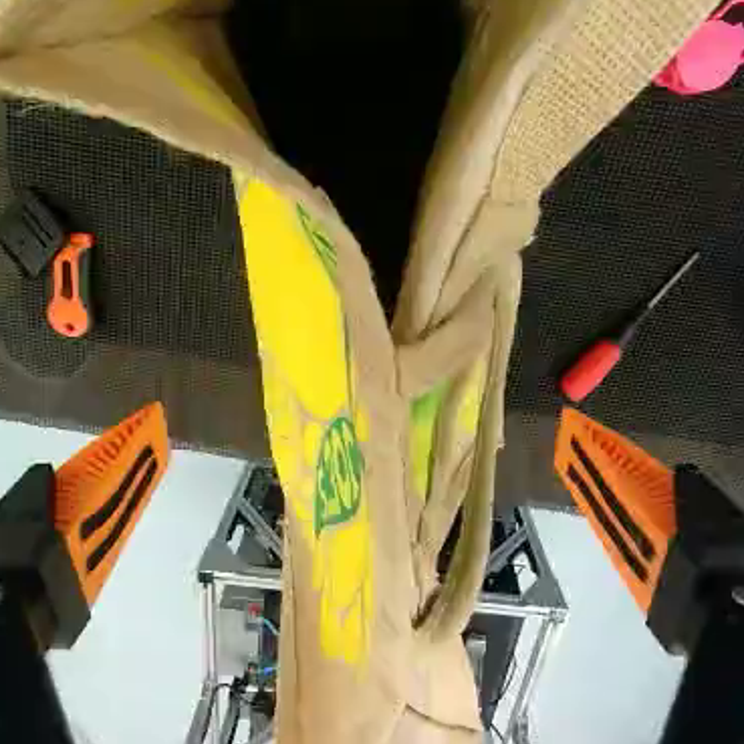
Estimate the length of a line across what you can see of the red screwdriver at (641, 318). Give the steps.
Actual size ≈ 16.2 cm
Edges: (565, 395), (689, 271)
Size in the image = √((689 - 565)² + (395 - 271)²) = 175 px
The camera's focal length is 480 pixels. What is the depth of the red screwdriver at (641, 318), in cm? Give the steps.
Distance = focal length × actual size / size in the image = 480 × 16.2 / 175 = 44.4 cm
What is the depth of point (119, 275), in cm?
47.4
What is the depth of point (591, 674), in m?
1.579
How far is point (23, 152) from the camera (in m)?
0.433
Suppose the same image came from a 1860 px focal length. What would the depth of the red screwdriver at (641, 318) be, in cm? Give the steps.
Distance = focal length × actual size / size in the image = 1860 × 16.2 / 175 = 172.2 cm
